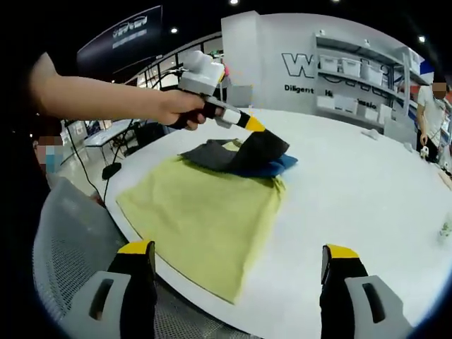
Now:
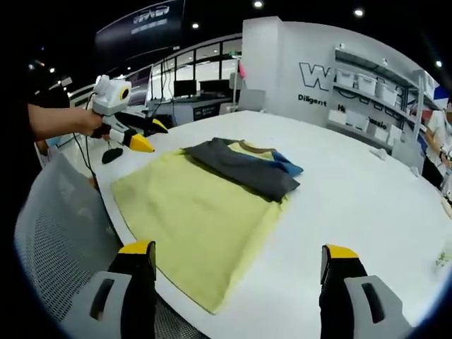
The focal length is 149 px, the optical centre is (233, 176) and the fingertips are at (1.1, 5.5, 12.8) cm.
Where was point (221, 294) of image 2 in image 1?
[237, 284]
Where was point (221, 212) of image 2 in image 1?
[225, 208]
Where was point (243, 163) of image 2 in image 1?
[239, 160]
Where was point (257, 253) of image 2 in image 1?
[264, 242]
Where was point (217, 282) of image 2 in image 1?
[231, 274]
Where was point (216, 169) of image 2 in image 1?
[214, 169]
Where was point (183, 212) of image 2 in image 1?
[190, 214]
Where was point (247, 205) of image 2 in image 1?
[248, 198]
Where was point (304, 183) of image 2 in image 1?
[299, 171]
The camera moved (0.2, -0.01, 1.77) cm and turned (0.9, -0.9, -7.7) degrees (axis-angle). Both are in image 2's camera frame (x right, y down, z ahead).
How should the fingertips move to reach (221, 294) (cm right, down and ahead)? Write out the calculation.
In image 1: (237, 284)
Lens distortion: too large to triangulate
Depth by eye ≈ 13.3 cm
Right of the camera ≈ -1.5 cm
Down from the camera ≈ 13.7 cm
From the fingertips = (right, down, depth) - fingertips = (-1.5, 13.7, 13.3) - (1.1, 5.5, 12.8) = (-2.6, 8.2, 0.5) cm
Between the fingers? no
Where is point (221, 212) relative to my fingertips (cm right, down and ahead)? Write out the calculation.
In image 1: (225, 208)
Lens distortion: small
Corrected for the turn = (225, 208) rotated by (-0.9, 0.9, 7.7) degrees = (223, 209)
Disparity in y = 209 - 212 = -3 px, too small to triangulate
Depth by eye ≈ 24.9 cm
Right of the camera = (x - centre x) * depth / focal length = (221 - 233) * 24.9 / 149 = -2.0 cm
Down from the camera = (y - centre y) * depth / focal length = (212 - 176) * 24.9 / 149 = 6.0 cm
From the fingertips = (right, down, depth) - fingertips = (-2.0, 6.0, 24.9) - (1.1, 5.5, 12.8) = (-3.1, 0.5, 12.1) cm
Between the fingers? no
